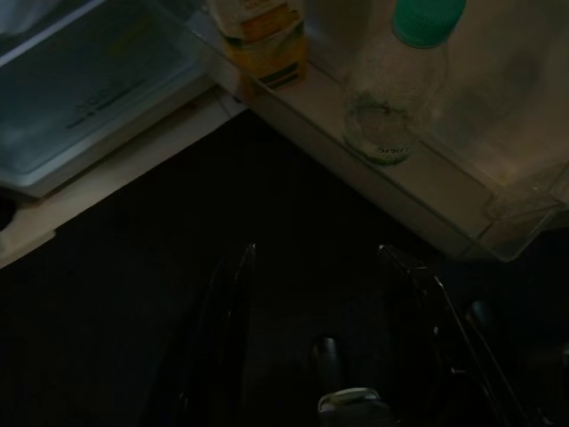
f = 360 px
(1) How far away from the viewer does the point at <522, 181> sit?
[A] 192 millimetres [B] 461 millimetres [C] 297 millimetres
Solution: C
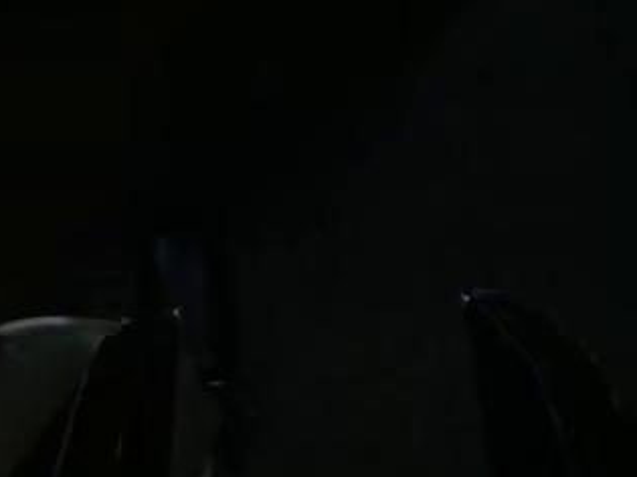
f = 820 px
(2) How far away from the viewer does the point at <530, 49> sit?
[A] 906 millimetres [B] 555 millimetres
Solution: B
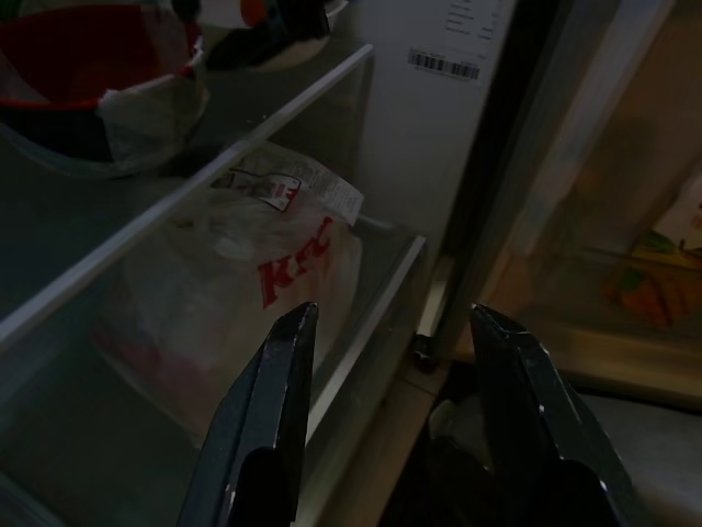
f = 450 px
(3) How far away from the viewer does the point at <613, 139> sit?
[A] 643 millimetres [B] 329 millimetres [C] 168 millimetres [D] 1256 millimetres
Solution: B
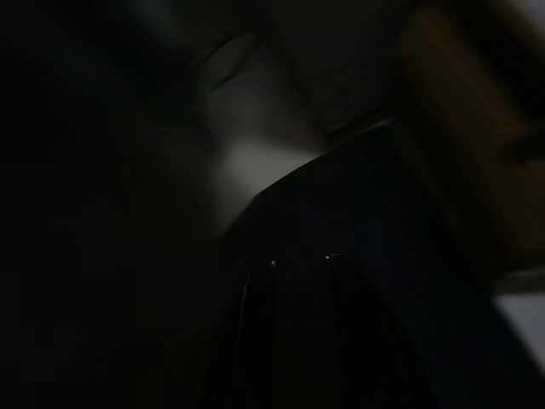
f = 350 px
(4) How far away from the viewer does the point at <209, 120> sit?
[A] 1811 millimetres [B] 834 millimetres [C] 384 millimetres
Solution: B
